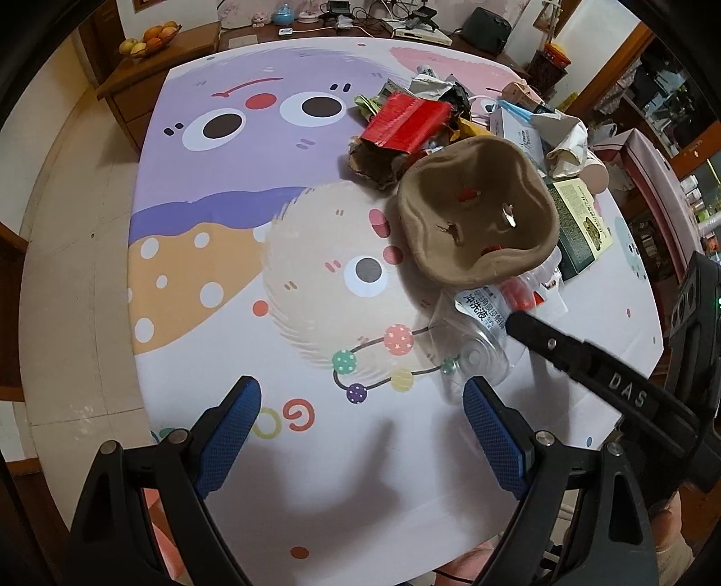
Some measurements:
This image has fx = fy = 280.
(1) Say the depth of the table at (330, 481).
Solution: about 14.8 centimeters
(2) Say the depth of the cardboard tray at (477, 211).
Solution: about 19.3 centimeters
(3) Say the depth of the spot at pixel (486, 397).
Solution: about 8.9 centimeters
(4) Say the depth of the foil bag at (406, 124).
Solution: about 17.7 centimeters
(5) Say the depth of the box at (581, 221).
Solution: about 20.7 centimeters
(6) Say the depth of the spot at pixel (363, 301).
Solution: about 18.0 centimeters
